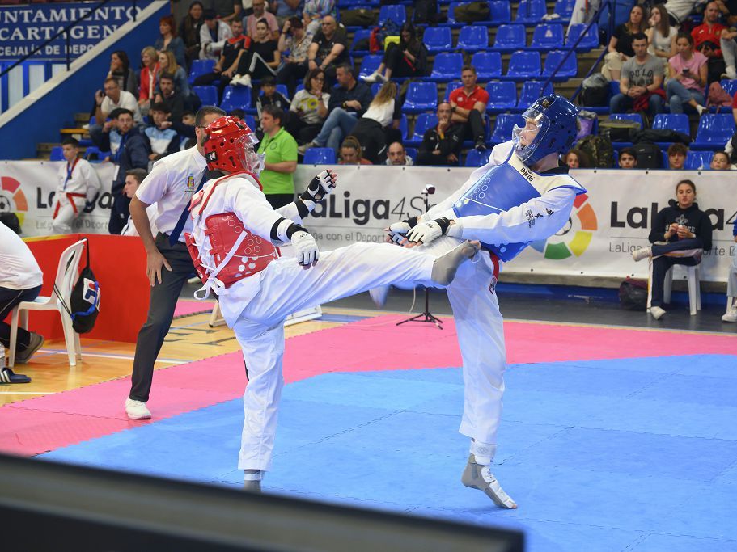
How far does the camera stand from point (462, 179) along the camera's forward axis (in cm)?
1142

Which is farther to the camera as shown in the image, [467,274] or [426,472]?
[426,472]

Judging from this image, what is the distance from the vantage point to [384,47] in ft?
48.8

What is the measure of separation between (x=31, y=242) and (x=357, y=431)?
4.59m

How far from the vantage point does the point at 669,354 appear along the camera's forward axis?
27.5 feet

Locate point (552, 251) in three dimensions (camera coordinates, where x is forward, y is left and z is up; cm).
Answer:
(1132, -221, 29)

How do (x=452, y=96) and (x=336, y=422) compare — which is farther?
(x=452, y=96)

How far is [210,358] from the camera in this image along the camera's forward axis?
827 cm

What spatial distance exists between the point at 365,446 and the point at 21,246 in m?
3.71

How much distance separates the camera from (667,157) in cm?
1193

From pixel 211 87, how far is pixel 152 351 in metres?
10.1

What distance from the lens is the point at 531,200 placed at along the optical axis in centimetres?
454

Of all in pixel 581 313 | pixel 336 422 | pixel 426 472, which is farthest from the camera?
pixel 581 313

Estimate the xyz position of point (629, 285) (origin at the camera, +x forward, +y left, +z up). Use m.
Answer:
(10.70, -2.96, -0.11)

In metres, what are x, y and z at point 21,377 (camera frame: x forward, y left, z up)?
(7.32, 2.68, -0.79)

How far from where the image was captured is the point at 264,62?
1533cm

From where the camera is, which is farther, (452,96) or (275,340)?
(452,96)

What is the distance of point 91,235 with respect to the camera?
8.98m

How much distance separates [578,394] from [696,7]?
8696mm

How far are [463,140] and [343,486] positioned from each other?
27.6 feet

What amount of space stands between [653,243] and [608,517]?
6363 mm

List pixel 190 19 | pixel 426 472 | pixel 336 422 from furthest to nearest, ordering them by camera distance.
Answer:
pixel 190 19 > pixel 336 422 > pixel 426 472

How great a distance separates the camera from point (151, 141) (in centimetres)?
1382
